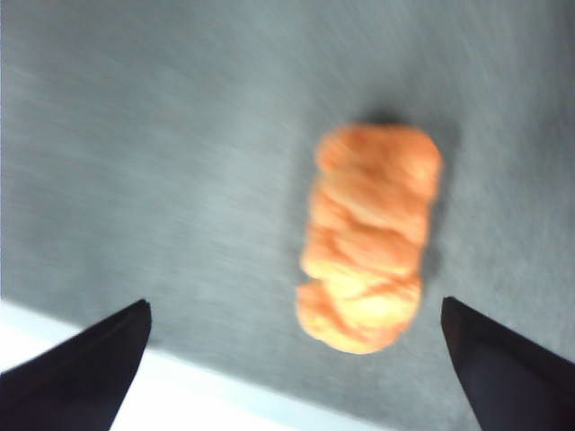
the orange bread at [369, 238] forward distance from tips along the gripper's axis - 6 cm.
